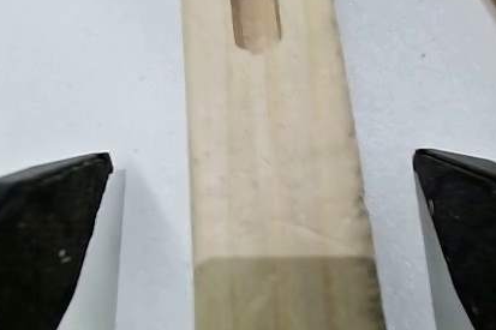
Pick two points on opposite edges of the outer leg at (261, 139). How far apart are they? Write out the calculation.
Actual size ≈ 3.7 cm
Edge pixels: (190, 143), (354, 136)
Apparent size = √((354 − 190)² + (143 − 136)²) = 164 px
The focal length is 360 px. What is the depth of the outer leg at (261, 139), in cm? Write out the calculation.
Depth = focal length × actual size / apparent size = 360 × 3.7 / 164 = 8.1 cm
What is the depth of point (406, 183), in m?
0.102
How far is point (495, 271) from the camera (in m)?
0.068
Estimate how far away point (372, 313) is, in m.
0.069
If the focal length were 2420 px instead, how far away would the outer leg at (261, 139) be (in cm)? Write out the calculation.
Depth = focal length × actual size / apparent size = 2420 × 3.7 / 164 = 54.6 cm
